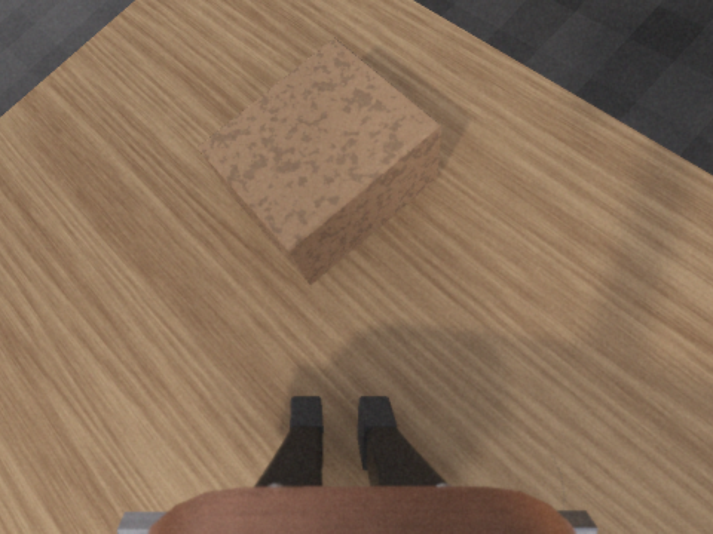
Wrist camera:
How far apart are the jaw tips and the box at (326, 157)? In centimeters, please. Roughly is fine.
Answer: 8 cm
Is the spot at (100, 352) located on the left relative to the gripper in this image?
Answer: Yes
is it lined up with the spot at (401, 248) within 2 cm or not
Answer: No
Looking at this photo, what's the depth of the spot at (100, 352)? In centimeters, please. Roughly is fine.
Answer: 19 cm
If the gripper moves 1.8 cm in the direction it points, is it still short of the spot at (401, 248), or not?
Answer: Yes
